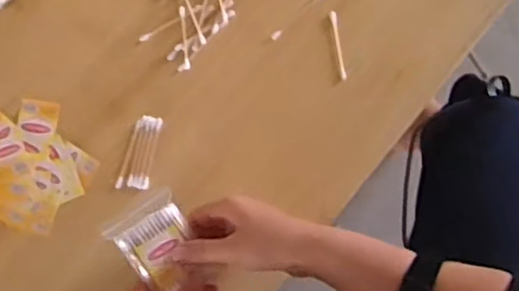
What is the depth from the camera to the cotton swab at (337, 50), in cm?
65.8
